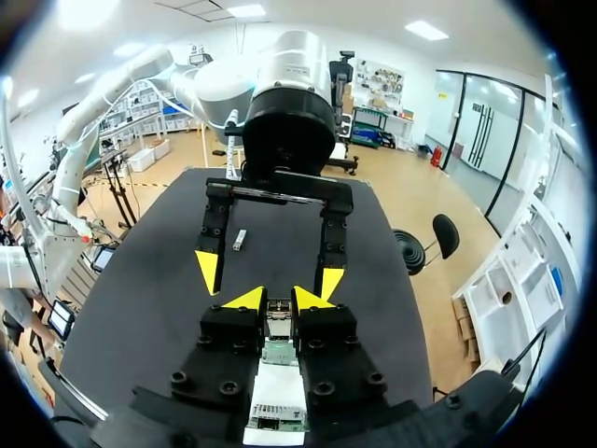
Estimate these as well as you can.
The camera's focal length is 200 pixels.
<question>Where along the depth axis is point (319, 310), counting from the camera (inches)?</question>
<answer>Looks like 3.3 in.</answer>
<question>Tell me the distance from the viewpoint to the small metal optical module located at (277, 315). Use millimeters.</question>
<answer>104 mm or so.</answer>
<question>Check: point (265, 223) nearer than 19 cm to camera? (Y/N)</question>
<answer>N</answer>
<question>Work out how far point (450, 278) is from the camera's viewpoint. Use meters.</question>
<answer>About 1.145 m.</answer>
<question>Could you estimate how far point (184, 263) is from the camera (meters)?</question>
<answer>That's 0.353 m.</answer>
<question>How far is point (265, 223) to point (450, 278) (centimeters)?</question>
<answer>My estimate is 163.6 cm.</answer>
